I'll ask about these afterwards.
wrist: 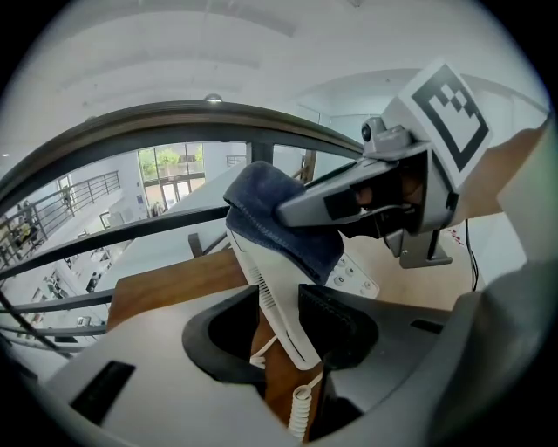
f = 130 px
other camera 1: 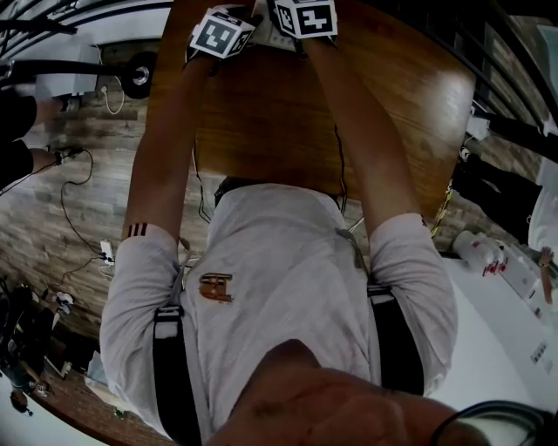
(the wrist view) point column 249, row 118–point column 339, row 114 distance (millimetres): 5738
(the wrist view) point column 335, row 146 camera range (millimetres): 379
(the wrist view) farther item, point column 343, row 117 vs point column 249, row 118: point column 343, row 117
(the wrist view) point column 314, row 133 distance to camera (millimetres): 300
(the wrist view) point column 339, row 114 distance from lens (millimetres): 3833
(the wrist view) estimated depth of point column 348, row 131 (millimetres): 3837
